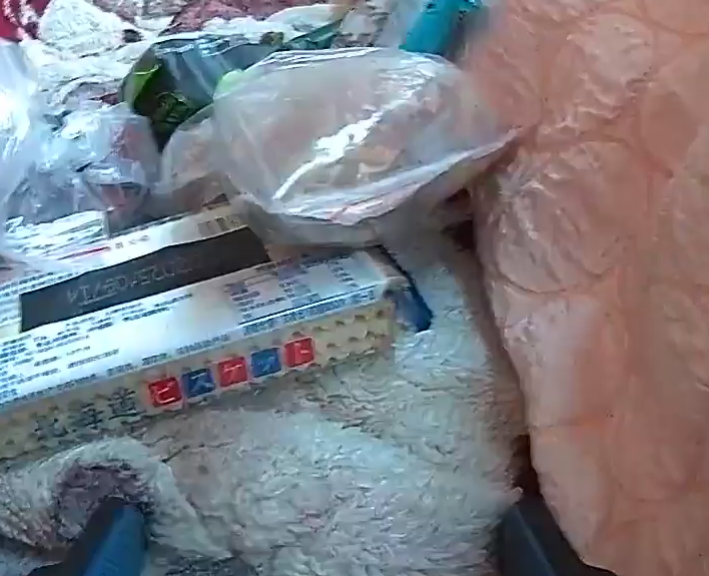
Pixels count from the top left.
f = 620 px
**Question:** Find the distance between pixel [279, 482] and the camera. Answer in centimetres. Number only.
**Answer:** 11.4

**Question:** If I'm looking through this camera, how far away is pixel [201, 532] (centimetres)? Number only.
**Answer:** 10.7

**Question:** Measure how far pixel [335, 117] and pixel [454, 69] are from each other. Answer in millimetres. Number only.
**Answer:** 33

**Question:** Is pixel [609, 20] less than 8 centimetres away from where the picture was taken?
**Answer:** no

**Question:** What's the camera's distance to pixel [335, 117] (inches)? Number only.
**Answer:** 4.6

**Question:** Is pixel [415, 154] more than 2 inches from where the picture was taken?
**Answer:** yes

